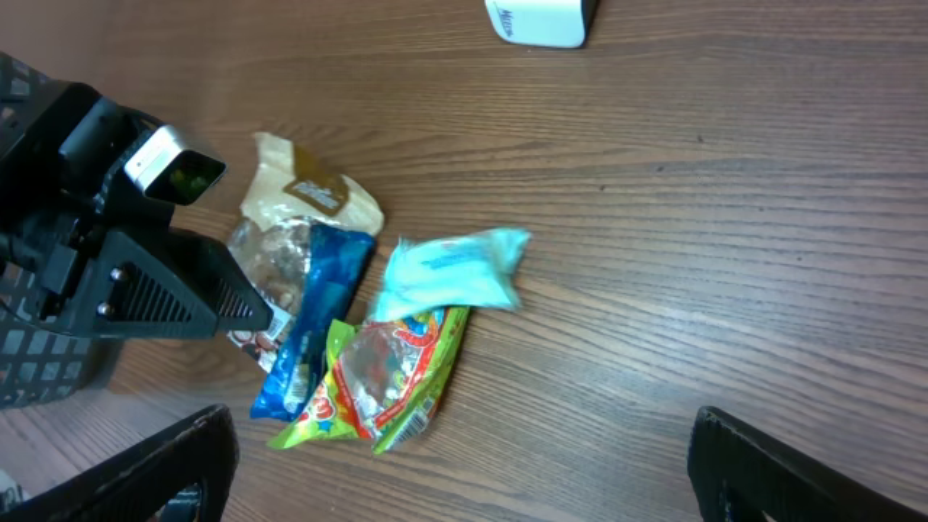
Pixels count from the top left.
the fingertips are the origin. camera axes are x right, y down, z forward. where is the blue packet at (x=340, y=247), in centimeters? Answer: (-11.4, -4.6, 35.4)
Give the coordinates of the white barcode scanner relative to where the fingertips meet when the gripper is closed, in centimeters, camera axes x right, y down, z forward. Answer: (7.8, -23.6, 31.4)
